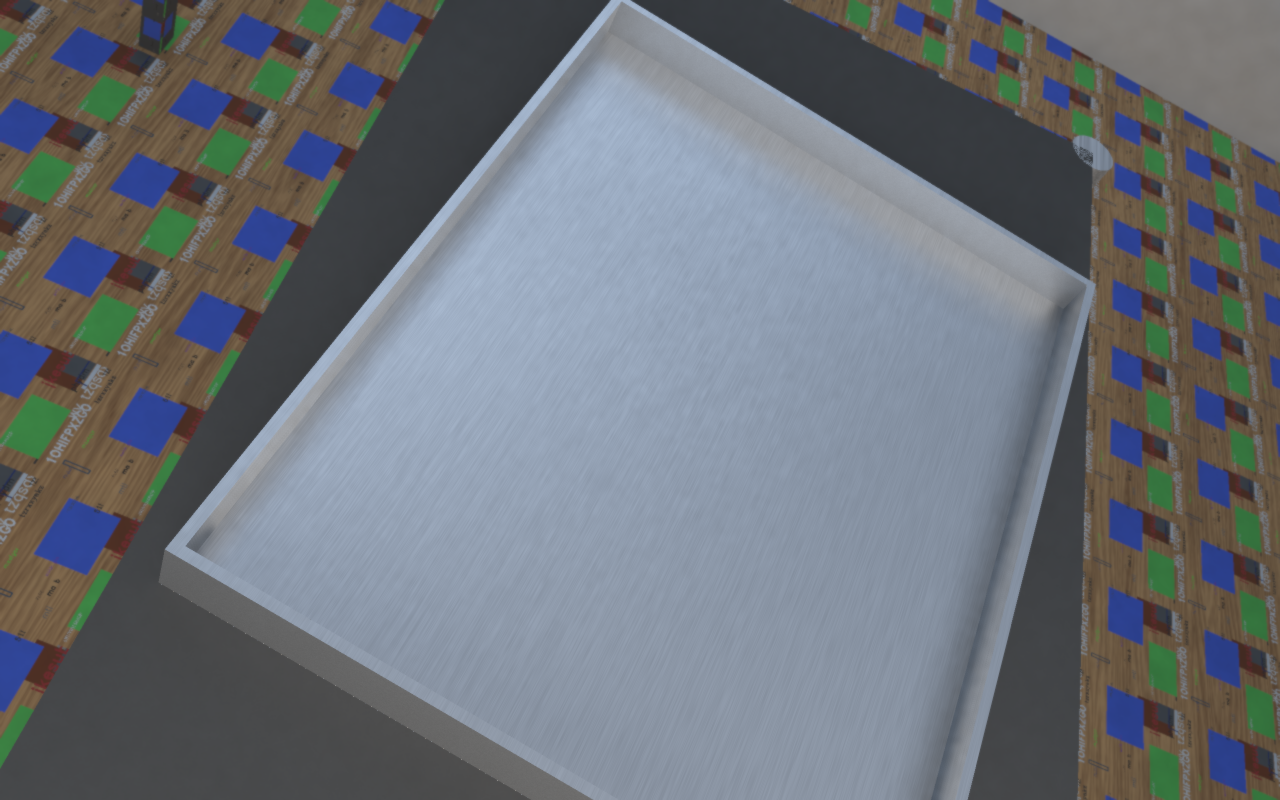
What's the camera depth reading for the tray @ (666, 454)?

~43.3 centimetres

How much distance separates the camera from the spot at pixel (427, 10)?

~260.5 centimetres

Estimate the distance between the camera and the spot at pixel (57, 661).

~168.7 centimetres

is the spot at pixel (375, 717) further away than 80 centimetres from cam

no

